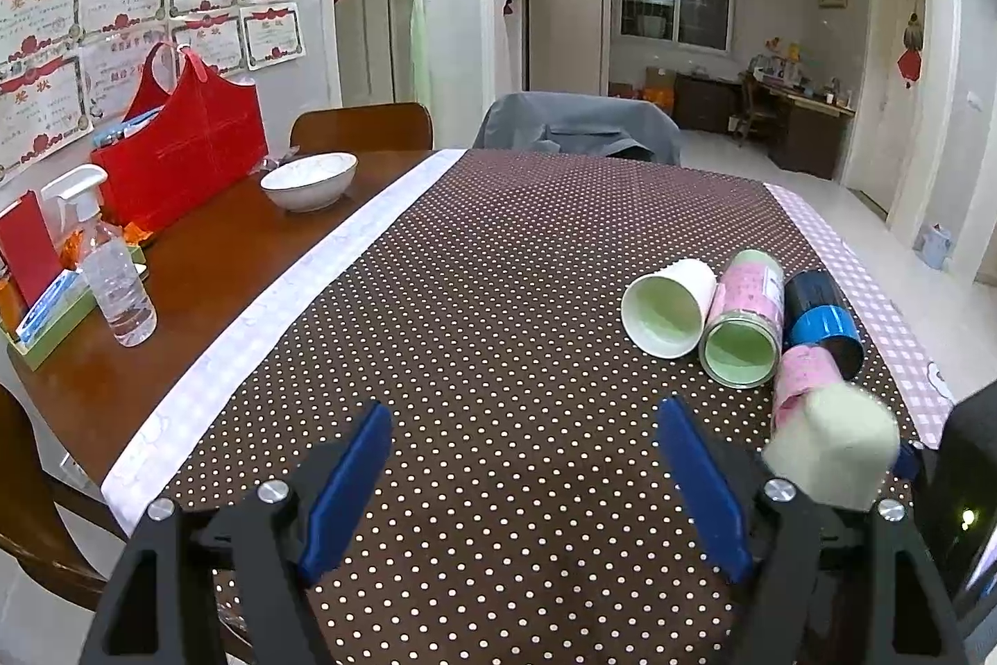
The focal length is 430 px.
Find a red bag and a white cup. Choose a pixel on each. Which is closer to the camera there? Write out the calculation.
Red bag: at (180, 141), depth ≈ 59.6 cm
White cup: at (666, 307), depth ≈ 35.0 cm
Comparison: 35.0 < 59.6
Answer: white cup
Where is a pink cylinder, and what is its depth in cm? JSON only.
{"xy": [801, 380], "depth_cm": 24.5}
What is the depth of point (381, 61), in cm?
208.6
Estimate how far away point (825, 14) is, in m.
2.971
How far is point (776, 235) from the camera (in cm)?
55.1
